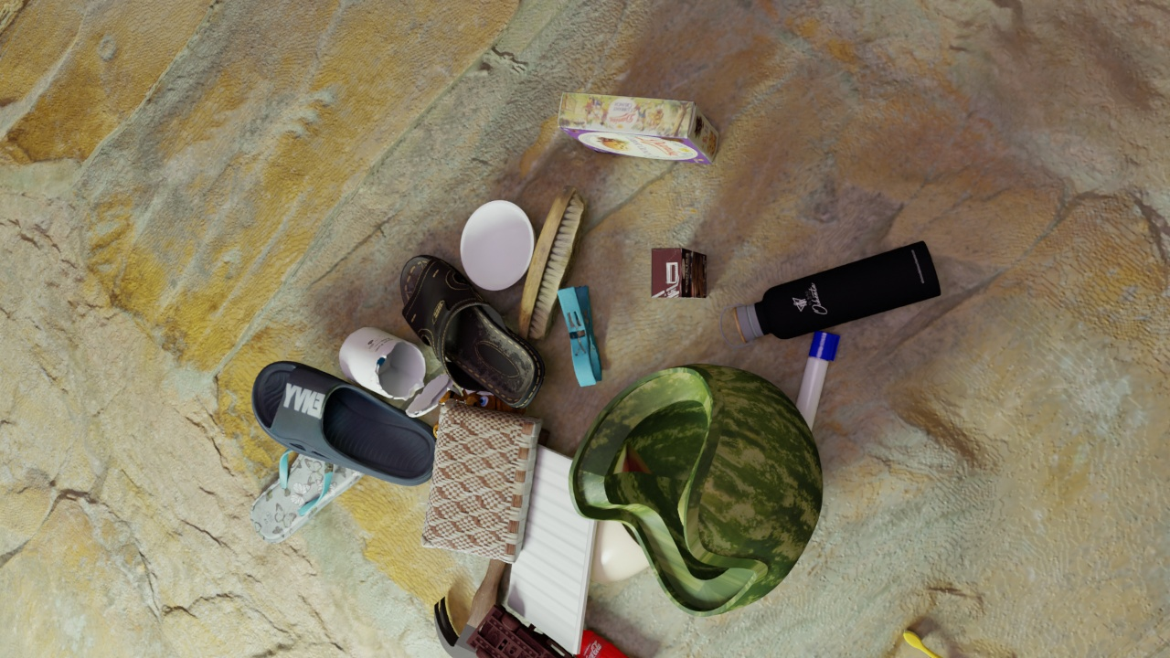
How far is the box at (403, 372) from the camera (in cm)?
105.4
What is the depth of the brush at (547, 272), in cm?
101.6
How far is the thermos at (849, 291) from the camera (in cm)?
91.5
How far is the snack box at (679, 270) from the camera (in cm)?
92.4
